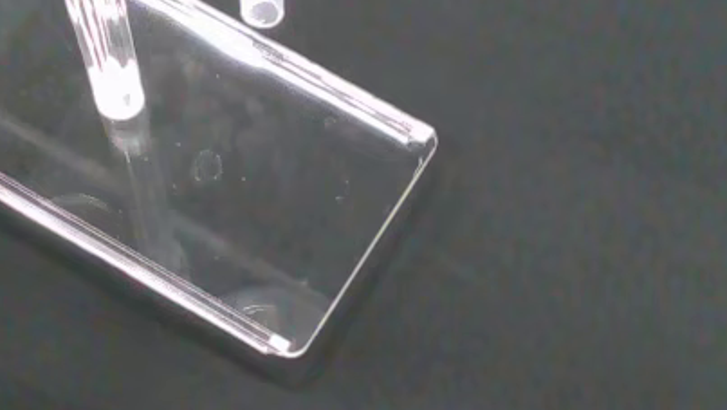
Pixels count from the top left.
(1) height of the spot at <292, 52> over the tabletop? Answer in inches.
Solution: 0.0
